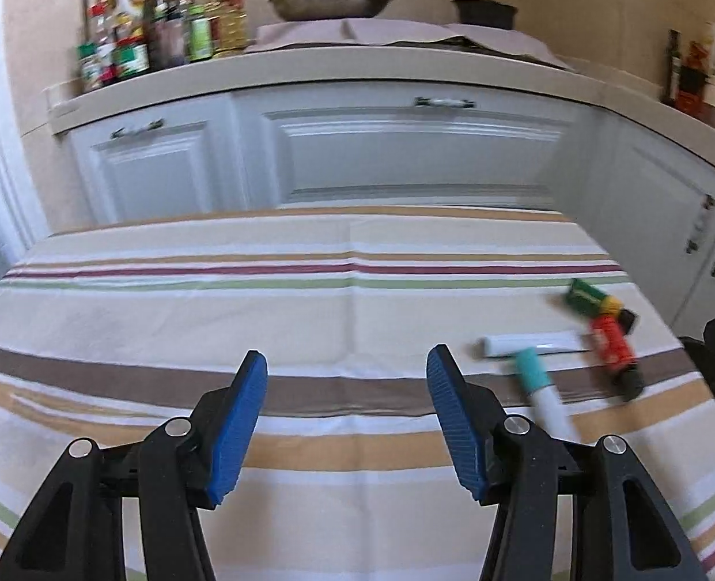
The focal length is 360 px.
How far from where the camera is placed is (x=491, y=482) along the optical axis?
0.065 meters

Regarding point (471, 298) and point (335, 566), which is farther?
point (471, 298)

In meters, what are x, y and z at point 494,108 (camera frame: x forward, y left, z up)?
(0.602, -0.279, 0.360)

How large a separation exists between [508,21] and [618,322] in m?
0.891

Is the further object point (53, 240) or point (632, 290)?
point (53, 240)

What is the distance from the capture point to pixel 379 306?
274mm

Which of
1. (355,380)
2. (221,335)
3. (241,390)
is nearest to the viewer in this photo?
(241,390)

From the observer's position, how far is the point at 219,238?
1.157 ft

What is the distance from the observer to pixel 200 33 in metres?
0.618

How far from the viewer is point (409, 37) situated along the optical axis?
1.790 ft

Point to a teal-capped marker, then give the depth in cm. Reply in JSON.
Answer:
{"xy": [542, 390], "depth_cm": 19.5}

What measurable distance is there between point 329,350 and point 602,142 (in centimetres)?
81.4

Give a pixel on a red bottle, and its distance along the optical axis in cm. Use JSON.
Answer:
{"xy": [613, 343], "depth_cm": 20.6}

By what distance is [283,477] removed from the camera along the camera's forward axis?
16.7cm

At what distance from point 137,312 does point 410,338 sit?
0.227 m

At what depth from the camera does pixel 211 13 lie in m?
0.627

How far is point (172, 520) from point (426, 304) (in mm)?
246

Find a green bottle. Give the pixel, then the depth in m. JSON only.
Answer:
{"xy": [591, 298], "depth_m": 0.247}

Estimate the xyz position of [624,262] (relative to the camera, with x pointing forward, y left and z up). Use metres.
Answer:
(0.634, -0.608, 0.053)

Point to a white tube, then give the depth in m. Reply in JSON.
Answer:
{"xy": [531, 343], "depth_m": 0.225}

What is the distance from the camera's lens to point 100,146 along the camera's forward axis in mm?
537
